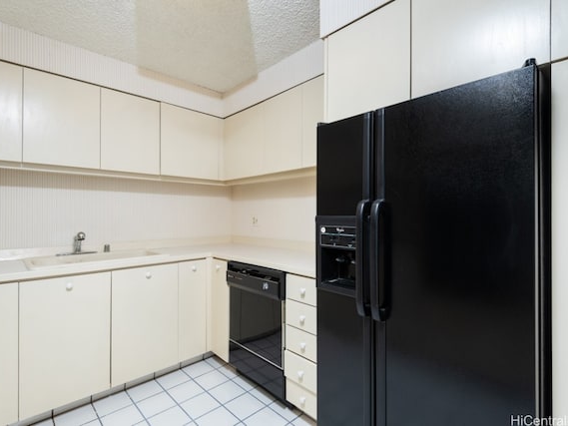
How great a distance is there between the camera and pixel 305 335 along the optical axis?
5.27ft

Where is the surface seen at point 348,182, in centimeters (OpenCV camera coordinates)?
(26, -13, 120)

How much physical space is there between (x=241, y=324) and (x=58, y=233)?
60.4 inches

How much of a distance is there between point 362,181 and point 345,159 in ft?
0.42

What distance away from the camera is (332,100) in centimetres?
150

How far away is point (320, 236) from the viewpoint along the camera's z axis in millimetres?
1319

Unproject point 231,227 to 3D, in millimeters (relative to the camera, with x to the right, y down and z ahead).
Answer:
(-587, 164, 3183)

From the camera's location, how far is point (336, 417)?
4.09 ft

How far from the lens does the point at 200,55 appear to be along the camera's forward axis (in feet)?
7.06

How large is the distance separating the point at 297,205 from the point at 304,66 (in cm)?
105

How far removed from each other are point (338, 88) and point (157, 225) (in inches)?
78.7

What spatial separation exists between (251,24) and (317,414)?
7.14 feet

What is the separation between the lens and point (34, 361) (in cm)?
157

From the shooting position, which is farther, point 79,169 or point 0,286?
point 79,169

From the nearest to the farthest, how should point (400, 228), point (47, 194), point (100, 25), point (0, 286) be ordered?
1. point (400, 228)
2. point (0, 286)
3. point (100, 25)
4. point (47, 194)

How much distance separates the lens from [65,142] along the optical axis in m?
1.93

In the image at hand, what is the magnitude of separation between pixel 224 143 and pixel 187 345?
181cm

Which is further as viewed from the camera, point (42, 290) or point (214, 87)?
point (214, 87)

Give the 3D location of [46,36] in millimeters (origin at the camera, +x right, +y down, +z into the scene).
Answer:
(-1549, -1151, 1842)

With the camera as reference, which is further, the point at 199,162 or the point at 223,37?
the point at 199,162

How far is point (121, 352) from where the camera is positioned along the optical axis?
6.18 feet

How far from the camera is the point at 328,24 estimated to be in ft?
4.93

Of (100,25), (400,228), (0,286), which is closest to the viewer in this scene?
(400,228)
